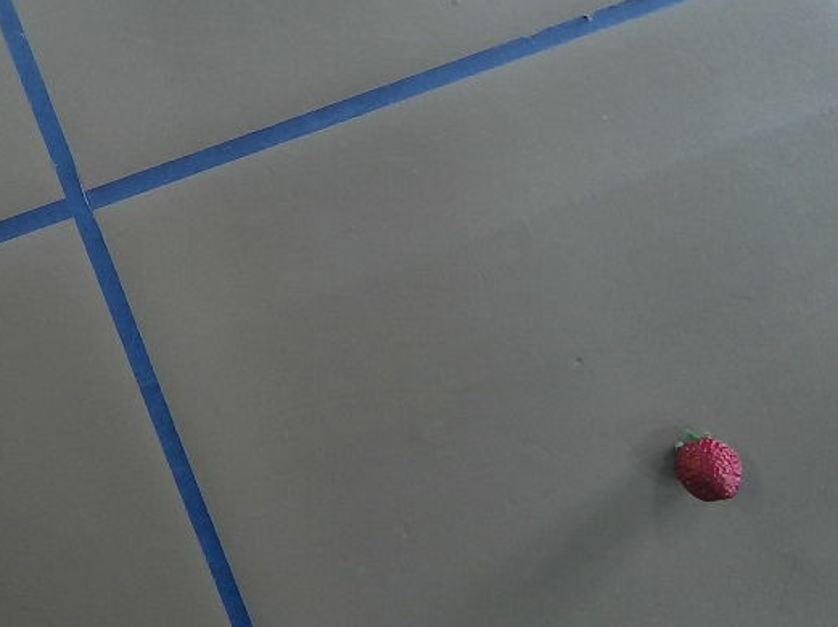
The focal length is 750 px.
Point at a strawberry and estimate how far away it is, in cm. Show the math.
Pixel: (710, 467)
Edge pixels: (694, 494), (720, 442)
Size in pixels = √((720 - 694)² + (494 - 442)²) = 58 px
True size ≈ 2.8 cm
Distance from the camera = focal length · true size / size in pixels = 750 · 2.8 / 58 = 36.2 cm
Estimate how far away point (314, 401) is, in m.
0.372
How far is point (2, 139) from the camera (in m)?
0.357
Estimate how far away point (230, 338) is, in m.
0.368
